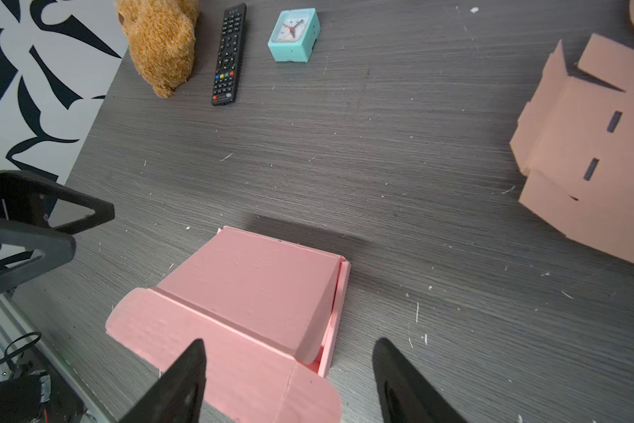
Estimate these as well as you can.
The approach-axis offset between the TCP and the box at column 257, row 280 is 99 mm.
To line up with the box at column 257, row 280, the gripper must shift left.
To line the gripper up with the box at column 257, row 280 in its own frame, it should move 27 mm left and 52 mm down.
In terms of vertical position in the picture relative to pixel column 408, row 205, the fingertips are further down.
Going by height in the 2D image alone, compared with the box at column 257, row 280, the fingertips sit lower.
